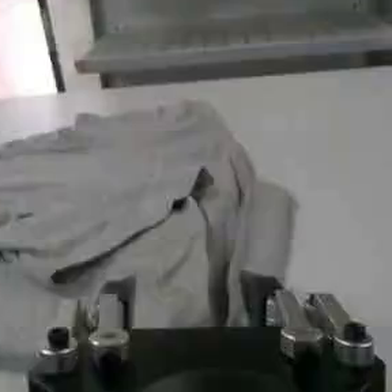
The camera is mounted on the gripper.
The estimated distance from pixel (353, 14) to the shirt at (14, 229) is 137.5 centimetres.
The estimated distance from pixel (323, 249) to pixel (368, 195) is 8.7 centimetres.
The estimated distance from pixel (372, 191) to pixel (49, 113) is 45.5 centimetres.
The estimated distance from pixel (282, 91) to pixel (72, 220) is 39.7 centimetres.
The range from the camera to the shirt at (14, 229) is 33.2 centimetres.
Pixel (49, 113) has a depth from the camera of 63.6 centimetres.
